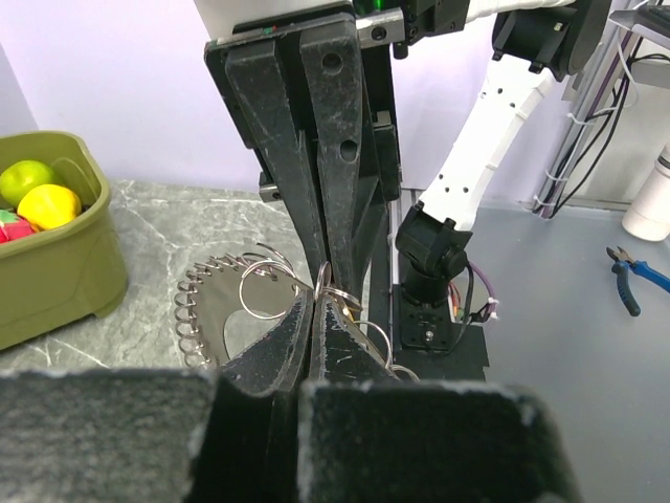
Q: Check whether pixel (468, 195) lies at a greater depth than pixel (225, 88). (yes/no)
A: yes
Q: How far is pixel (540, 252) away from pixel (305, 51), in centimetres? Round it.
A: 67
Q: How far off is pixel (305, 51) from whoever took this picture, in centimetres? Round it.
A: 14
Q: i need the depth for pixel (185, 228)
I need it in centimetres. Round it.
A: 71
Q: distance camera pixel (540, 252)
I need it in centimetres. Round it.
A: 70
